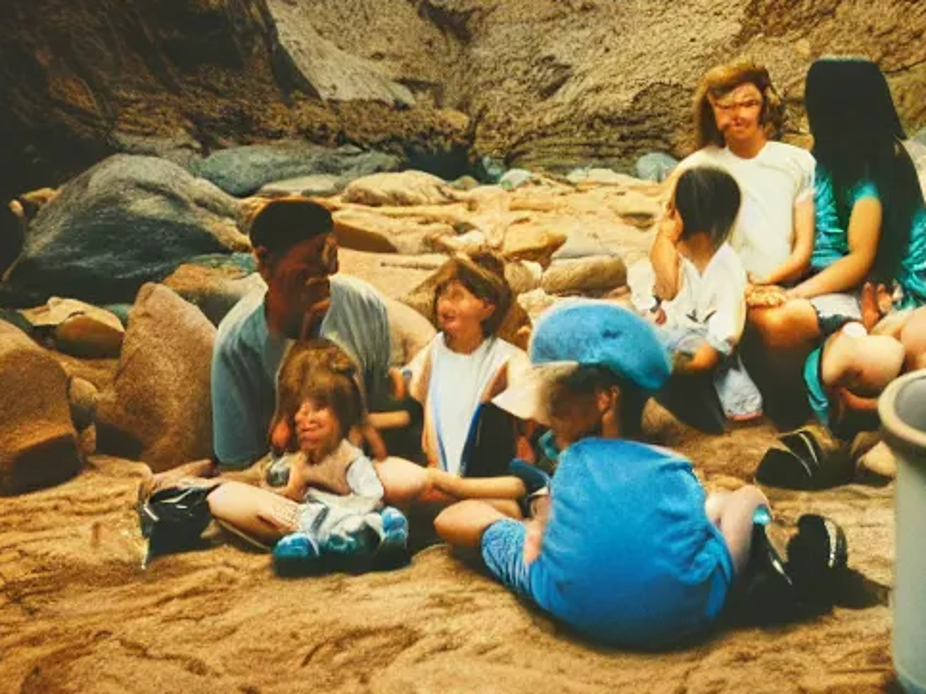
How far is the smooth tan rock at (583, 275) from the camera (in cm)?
321.9
